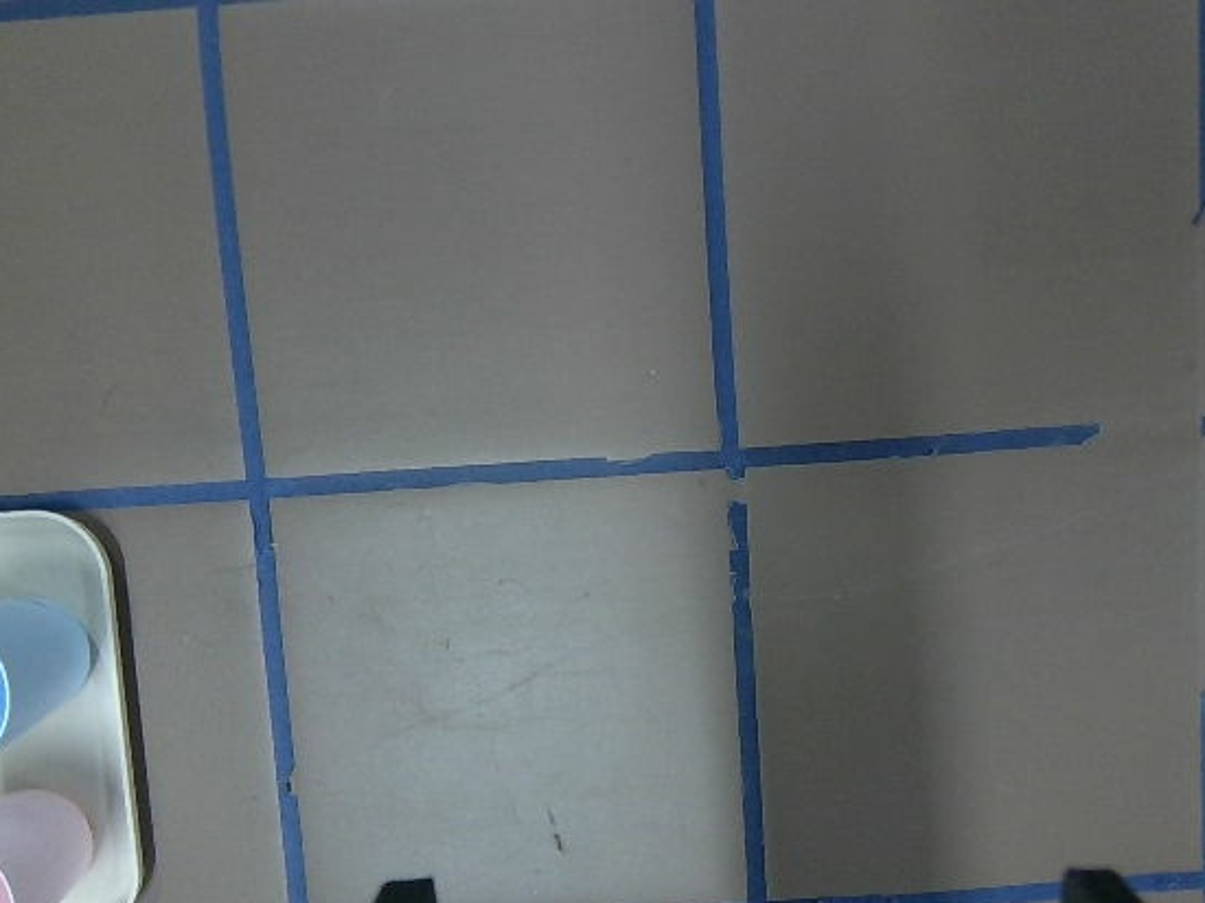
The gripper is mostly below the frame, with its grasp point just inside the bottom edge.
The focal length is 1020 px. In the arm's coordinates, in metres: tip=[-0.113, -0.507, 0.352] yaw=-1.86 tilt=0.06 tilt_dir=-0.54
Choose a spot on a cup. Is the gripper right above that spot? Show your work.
Cup: at (25, 842)
Going straight down, the gripper lands at: (686, 600)
Offset right in the image ≈ -0.313 m
Offset up in the image ≈ -0.099 m
Image right, in the arm's axes = (cos(yaw), sin(yaw)) = (cos(-1.86), sin(-1.86)) = (-0.285, -0.958)
Image up, in the arm's axes = (-sin(yaw), cos(yaw)) = (0.958, -0.285)
Move = offset right × image right + offset up × image up = -0.313 × (-0.285, -0.958) + (-0.099) × (0.958, -0.285) = (-0.006, 0.328) m
Target = tip + move = (-0.113, -0.507) + (-0.006, 0.328) = (-0.119, -0.179) m
Length of the move = √((-0.006)² + 0.328²) = 0.328 m
Lined up (within 0.02 m)? 0.328 ≥ 0.02, so no
